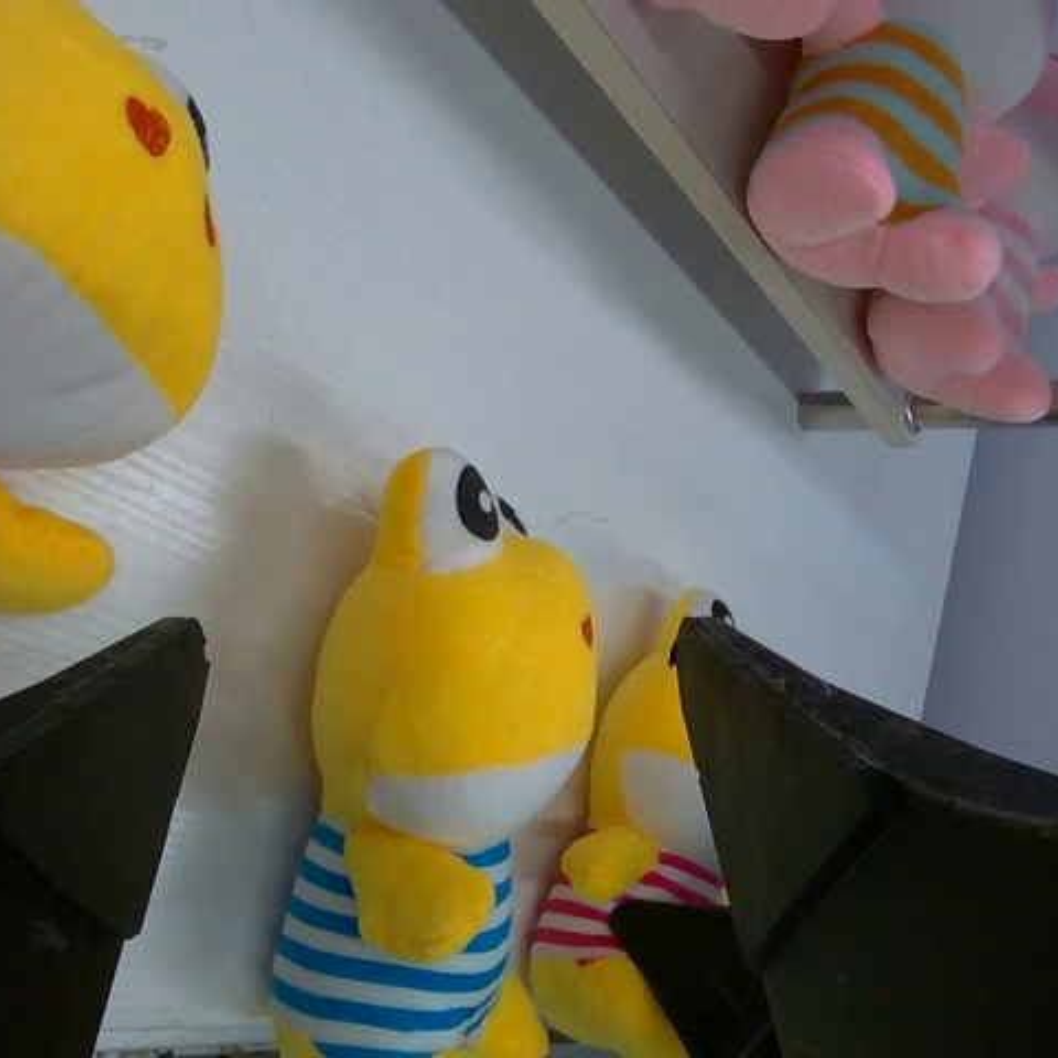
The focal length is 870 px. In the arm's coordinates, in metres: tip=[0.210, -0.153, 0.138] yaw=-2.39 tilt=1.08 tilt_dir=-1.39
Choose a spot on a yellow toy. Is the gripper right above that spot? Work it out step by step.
Yellow toy: pixel (455, 682)
Spot straight below the gripper: (121, 582)
Gap right in the picture: about 0.059 m
Gap up in the picture: about -0.026 m
Picture right, in the arm's axes = (cos(yaw), sin(yaw)) = (cos(-2.39), sin(-2.39)) = (-0.731, -0.683)
Picture up, in the arm's axes = (-sin(yaw), cos(yaw)) = (0.683, -0.731)
Move = gap right * picture right + gap up * picture up = 0.059 * (-0.731, -0.683) + (-0.026) * (0.683, -0.731) = (-0.061, -0.021) m
Goal = tip + move = (0.210, -0.153) + (-0.061, -0.021) = (0.149, -0.174) m
Distance to move = sqrt((-0.061)^2 + (-0.021)^2) = 0.065 m
Lined up (within 0.02 m)? 0.065 >= 0.02, so no
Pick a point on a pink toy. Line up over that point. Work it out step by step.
Pink toy: pixel (856, 199)
Spot straight below the gripper: (121, 582)
Gap right in the picture: about 0.201 m
Gap up in the picture: about 0.123 m
Picture right, in the arm's axes = (cos(yaw), sin(yaw)) = (cos(-2.39), sin(-2.39)) = (-0.731, -0.683)
Picture up, in the arm's axes = (-sin(yaw), cos(yaw)) = (0.683, -0.731)
Move = gap right * picture right + gap up * picture up = 0.201 * (-0.731, -0.683) + 0.123 * (0.683, -0.731) = (-0.063, -0.227) m
Goal = tip + move = (0.210, -0.153) + (-0.063, -0.227) = (0.147, -0.380) m
Distance to move = sqrt((-0.063)^2 + (-0.227)^2) = 0.236 m
Lined up already (within 0.02 m)? 0.236 >= 0.02, so no
